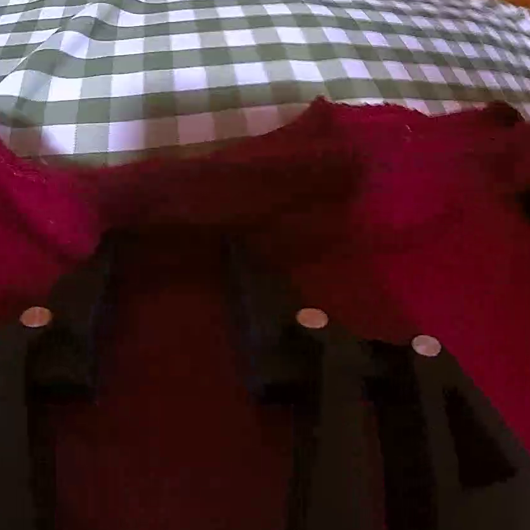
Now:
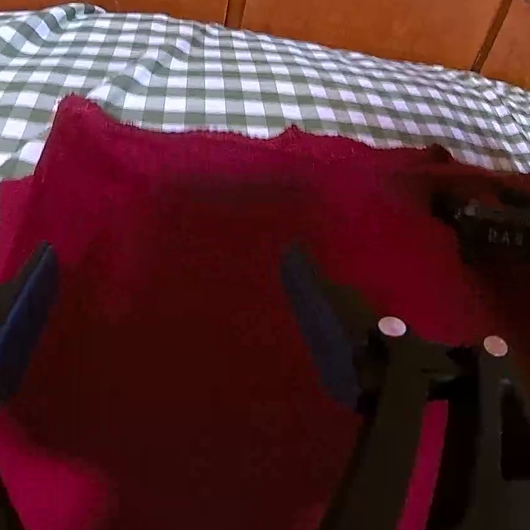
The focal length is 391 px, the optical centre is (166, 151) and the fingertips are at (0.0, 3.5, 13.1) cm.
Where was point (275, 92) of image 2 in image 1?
[278, 44]
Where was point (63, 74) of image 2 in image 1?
out of view
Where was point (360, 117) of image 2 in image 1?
[400, 69]
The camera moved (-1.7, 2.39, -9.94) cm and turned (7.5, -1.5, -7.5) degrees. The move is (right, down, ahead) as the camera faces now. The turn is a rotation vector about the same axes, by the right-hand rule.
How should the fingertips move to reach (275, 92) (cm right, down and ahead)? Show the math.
Match in image 1: (278, 44)
Lens distortion: small
Corrected for the turn = (278, 44) rotated by (-7.5, 1.5, 7.5) degrees = (296, 112)
Parallax in x = 296 − 275 = 21 px
Pixels from centre = 296 − 166 = 130 px
Depth = (focal length × move right − pixels from centre × move ahead) ÷ parallax = (391 × (-1.7) − 130 × (-9.94)) ÷ 21 = (-664.7 − (-1292.2)) ÷ 21 = 627.5 ÷ 21 = 29.9 cm
Right of the camera ≈ 8.6 cm
Down from the camera ≈ -4.6 cm
From the fingertips = (right, down, depth) − fingertips = (8.6, -4.6, 29.9) − (0.0, 3.5, 13.1) = (8.6, -8.1, 16.8) cm
Between the fingers? no
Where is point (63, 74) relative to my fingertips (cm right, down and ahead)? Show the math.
Match in image 1: out of view, so can't triangulate
Depth ≈ 29.9 cm
Right of the camera ≈ -8.2 cm
Down from the camera ≈ -6.1 cm
From the fingertips = (right, down, depth) − fingertips = (-8.2, -6.1, 29.9) − (0.0, 3.5, 13.1) = (-8.2, -9.6, 16.8) cm
Between the fingers? no
